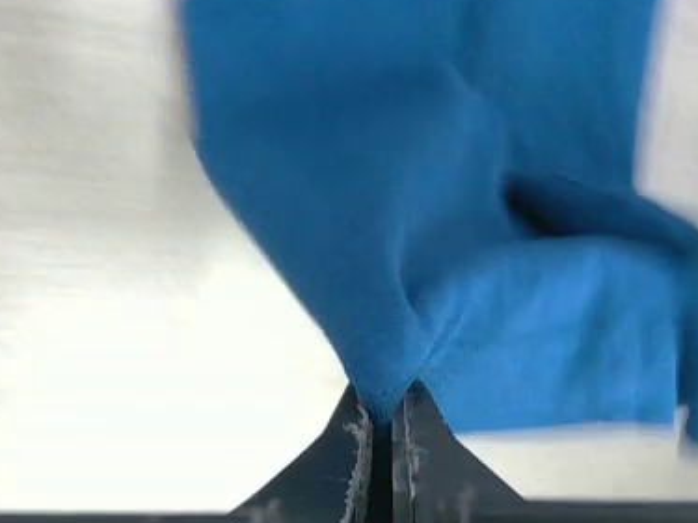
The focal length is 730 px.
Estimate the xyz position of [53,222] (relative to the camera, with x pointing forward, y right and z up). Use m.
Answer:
(0.266, -0.104, 0.013)

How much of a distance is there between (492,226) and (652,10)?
0.539 ft

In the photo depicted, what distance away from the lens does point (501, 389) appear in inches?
6.65

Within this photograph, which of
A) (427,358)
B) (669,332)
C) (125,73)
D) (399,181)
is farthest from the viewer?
(125,73)

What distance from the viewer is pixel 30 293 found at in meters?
0.27

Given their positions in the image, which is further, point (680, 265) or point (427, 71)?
point (427, 71)

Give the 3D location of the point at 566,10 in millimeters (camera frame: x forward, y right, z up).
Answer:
(319, 96, 110)

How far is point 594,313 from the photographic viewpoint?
0.18 meters

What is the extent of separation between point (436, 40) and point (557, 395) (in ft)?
0.59

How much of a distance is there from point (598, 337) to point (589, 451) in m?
0.23

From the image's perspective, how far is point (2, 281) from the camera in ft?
0.86

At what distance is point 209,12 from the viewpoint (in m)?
0.27

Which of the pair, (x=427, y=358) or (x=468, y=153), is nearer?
(x=427, y=358)

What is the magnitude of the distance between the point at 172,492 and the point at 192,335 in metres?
0.07

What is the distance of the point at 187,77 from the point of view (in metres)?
0.27

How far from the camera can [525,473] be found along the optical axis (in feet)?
1.21

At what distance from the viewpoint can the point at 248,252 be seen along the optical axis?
29.4 cm

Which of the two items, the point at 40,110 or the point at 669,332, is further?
the point at 40,110

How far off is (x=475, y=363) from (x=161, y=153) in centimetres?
15.9

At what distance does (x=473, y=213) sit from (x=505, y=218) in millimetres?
19

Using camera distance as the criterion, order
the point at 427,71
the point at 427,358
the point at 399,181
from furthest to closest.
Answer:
the point at 427,71 > the point at 399,181 > the point at 427,358

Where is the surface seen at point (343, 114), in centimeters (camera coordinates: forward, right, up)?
(27.8, -0.2, 5.5)

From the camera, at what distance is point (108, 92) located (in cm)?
26.5
